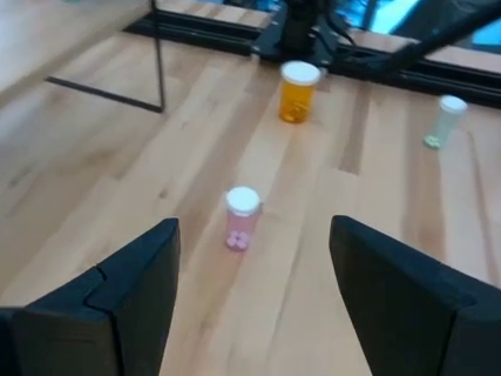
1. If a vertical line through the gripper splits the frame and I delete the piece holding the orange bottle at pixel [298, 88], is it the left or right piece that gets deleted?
right
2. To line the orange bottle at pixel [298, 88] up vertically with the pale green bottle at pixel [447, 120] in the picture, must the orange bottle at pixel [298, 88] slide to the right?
yes
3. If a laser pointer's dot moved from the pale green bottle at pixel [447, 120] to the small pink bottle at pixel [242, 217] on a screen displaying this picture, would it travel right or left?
left
